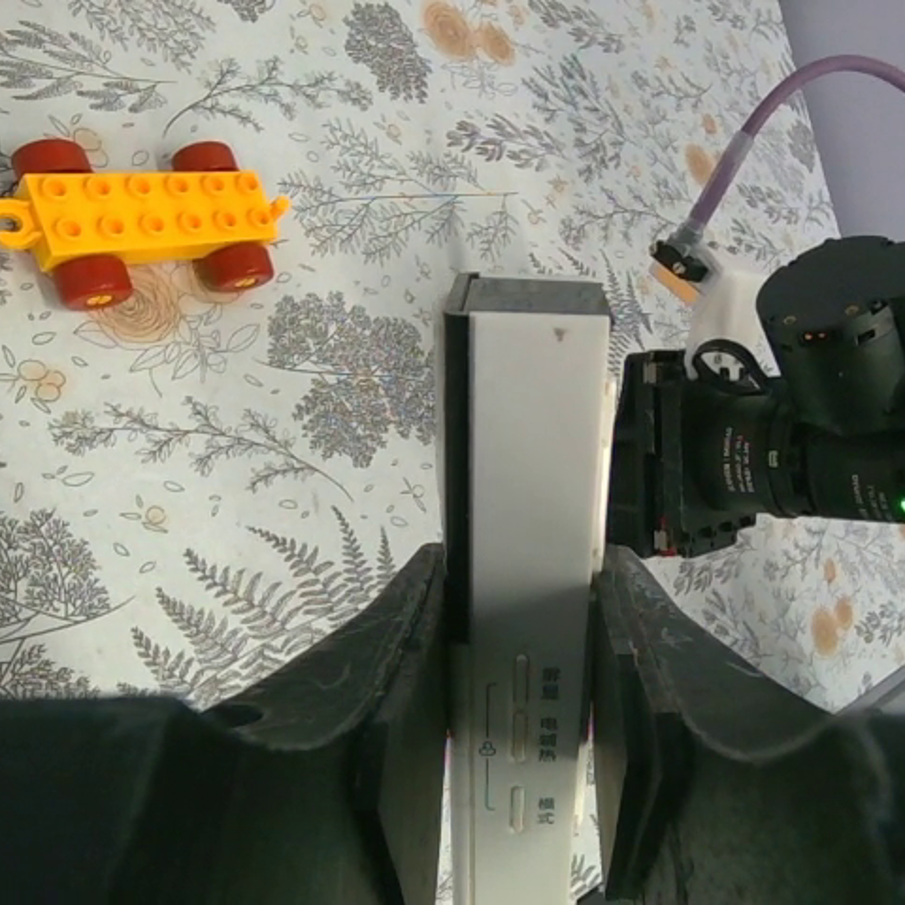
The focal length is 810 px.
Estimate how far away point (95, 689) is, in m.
0.305
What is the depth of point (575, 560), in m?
0.117
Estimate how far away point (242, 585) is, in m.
0.351
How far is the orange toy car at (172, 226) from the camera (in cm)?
31.2
